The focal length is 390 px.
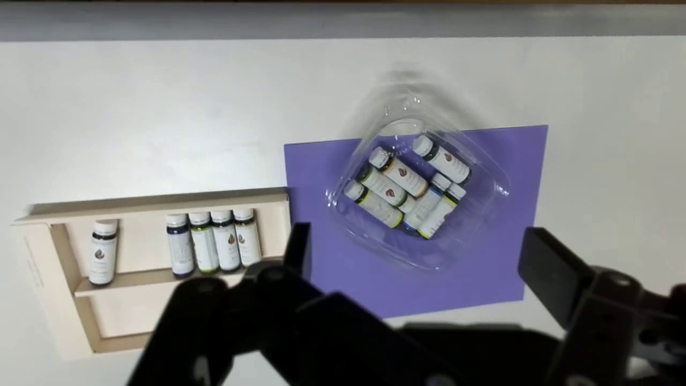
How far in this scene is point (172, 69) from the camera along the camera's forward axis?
0.409 meters

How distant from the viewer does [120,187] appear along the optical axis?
44.3 centimetres

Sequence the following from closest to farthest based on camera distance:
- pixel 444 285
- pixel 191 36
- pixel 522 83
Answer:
pixel 191 36, pixel 522 83, pixel 444 285

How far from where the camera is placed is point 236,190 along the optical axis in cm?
46.7

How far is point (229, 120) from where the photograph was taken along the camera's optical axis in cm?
43.6

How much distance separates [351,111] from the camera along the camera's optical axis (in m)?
0.455

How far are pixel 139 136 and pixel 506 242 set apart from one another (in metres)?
0.486

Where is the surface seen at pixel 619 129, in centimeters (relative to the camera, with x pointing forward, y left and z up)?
(52.2, -36.2, 8.6)

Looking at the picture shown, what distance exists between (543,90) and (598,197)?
0.188 metres

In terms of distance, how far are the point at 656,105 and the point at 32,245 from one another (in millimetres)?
769

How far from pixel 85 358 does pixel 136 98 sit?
1.151 feet

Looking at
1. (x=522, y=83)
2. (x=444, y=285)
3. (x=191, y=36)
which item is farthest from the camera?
(x=444, y=285)

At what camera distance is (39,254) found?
1.396 ft

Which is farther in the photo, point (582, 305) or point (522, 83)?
point (522, 83)

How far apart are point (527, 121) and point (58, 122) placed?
534 mm

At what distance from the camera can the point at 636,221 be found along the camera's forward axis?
584mm

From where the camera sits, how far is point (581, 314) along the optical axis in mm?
92

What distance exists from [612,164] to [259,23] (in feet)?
1.617

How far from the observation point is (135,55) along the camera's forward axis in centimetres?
39.8

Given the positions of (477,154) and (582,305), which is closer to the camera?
(582,305)

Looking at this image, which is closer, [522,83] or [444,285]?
[522,83]

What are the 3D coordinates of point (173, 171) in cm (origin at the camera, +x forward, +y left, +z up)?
(44.7, 19.5, 2.6)

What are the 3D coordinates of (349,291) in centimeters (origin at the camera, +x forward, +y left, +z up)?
(54.2, -0.4, -13.3)
